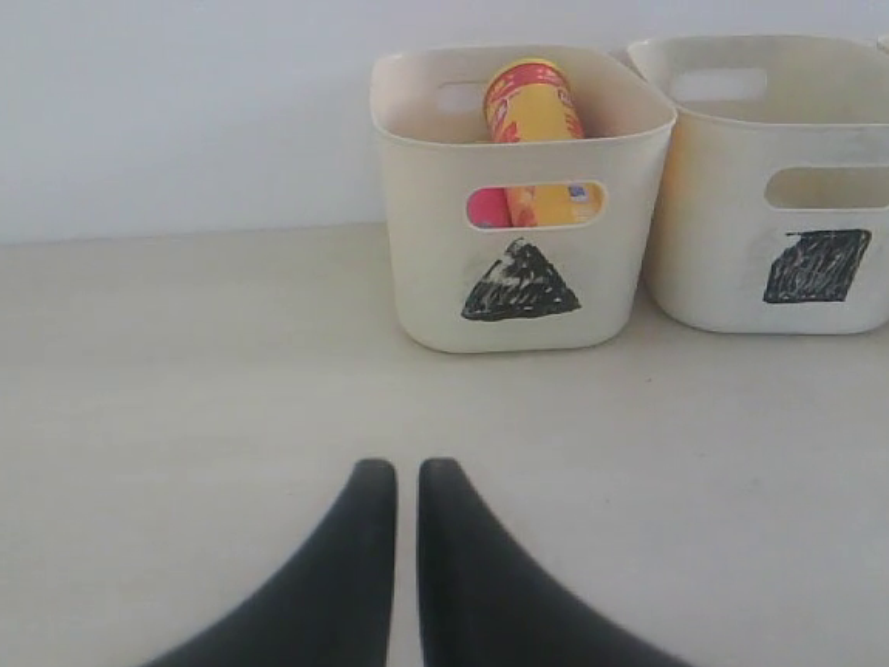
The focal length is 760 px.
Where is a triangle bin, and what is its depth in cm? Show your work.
Position in the image: (433, 294)
Edges: (386, 204), (657, 191)
Apparent size = √((657 - 386)² + (204 - 191)²) = 271 px
Real size ≈ 16.0 cm
Distance from the camera = focal length · real size / apparent size = 760 · 16.0 / 271 = 44.9 cm
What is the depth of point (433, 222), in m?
0.444
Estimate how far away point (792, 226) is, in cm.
45.4
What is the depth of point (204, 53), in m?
0.615
